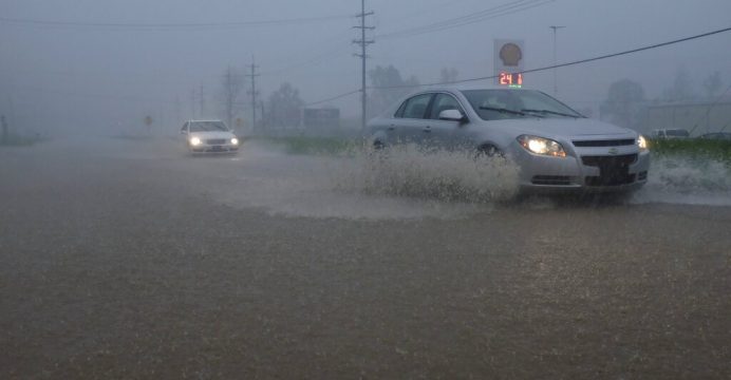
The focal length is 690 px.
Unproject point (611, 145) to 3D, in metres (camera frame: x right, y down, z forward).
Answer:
(2.60, -0.47, 7.26)

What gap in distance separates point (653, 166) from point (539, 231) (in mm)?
3519

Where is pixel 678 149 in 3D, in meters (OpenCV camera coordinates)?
(4.73, -0.61, 10.37)

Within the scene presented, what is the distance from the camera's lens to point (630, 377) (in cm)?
278

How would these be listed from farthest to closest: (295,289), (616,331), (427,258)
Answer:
(427,258)
(295,289)
(616,331)

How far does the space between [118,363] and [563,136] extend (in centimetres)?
535

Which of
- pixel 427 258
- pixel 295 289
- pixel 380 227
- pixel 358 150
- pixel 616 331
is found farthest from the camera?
pixel 358 150

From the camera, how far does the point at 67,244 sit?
5.88 meters

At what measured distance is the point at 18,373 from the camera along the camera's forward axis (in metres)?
2.93

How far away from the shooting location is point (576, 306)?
12.3 ft

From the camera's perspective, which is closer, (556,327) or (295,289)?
(556,327)

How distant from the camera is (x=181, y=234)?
6.20 metres

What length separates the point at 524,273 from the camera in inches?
177

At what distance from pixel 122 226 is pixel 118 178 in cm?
659

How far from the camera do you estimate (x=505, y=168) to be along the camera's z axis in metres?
7.21

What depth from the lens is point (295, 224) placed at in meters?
6.69

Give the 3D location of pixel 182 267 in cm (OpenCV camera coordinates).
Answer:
(-129, 55, 484)

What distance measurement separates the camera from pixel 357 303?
3.87 m

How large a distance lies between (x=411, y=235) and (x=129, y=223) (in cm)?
301

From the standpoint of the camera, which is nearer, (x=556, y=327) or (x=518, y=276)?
(x=556, y=327)

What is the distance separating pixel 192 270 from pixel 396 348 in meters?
2.10

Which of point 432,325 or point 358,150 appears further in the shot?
point 358,150

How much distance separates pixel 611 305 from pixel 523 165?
3584 millimetres
